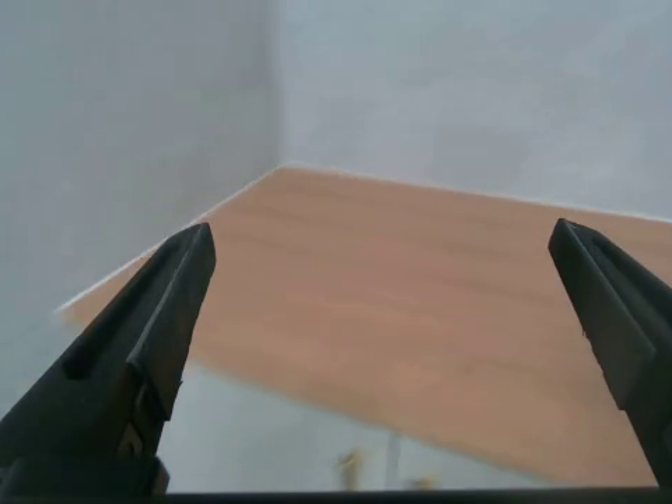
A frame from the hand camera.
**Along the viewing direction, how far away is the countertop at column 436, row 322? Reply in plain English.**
That's 57.2cm.

